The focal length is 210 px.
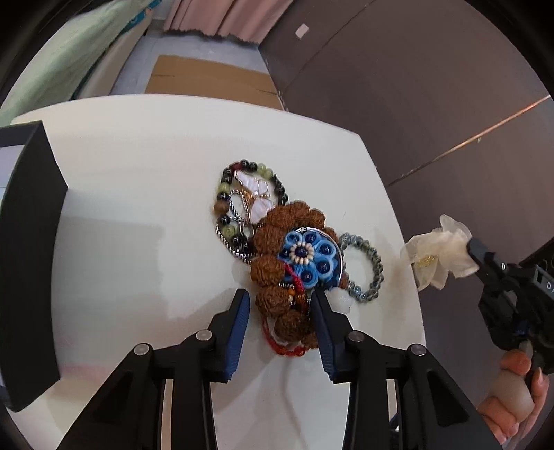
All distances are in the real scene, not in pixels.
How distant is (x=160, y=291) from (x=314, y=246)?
95 millimetres

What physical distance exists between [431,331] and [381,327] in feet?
1.67

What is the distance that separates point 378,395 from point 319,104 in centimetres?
96.8

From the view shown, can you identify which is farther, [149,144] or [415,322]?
[415,322]

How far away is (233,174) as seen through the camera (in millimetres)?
141

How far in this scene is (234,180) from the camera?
5.66 inches

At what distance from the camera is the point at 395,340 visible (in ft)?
0.62

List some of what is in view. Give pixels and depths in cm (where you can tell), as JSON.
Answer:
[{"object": "small white stone", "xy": [340, 300], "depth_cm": 11.7}, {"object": "white table", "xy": [145, 180], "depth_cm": 11.3}, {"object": "grey-green bead bracelet", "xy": [369, 267]}, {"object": "red cord", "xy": [286, 351]}, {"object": "pale butterfly pendant", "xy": [258, 199], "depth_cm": 14.7}]

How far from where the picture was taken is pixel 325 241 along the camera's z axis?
133 mm

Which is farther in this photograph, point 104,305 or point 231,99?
point 231,99

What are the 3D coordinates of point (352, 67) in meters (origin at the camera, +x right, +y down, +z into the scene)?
(0.290, -0.678, 0.590)

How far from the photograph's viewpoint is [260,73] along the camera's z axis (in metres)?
0.99

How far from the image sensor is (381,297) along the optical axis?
194mm

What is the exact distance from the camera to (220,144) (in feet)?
0.49

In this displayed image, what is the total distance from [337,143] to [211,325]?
24.3cm

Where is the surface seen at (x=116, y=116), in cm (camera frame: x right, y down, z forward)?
(-12.6, -9.6, 10.7)

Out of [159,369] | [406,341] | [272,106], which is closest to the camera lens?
[159,369]

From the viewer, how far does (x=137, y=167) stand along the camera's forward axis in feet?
0.37
